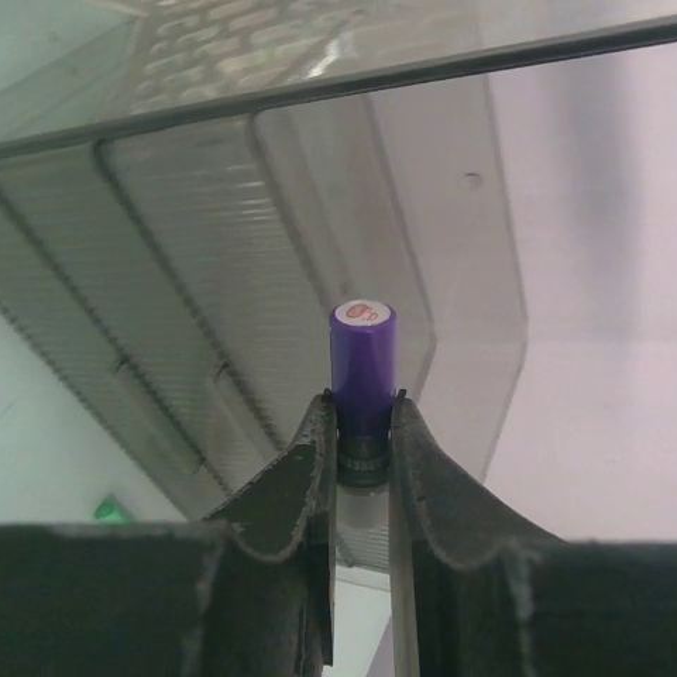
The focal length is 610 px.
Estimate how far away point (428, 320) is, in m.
0.401
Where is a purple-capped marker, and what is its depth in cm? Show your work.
Pixel: (364, 318)
Opposite edges: (363, 299), (363, 484)
Span in the image = 484 - 299 = 185 px
True span ≈ 4.3 cm
Distance = focal length * true span / span in the image = 610 * 4.3 / 185 = 14.2 cm
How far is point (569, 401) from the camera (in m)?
0.562
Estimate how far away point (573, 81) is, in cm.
41.5
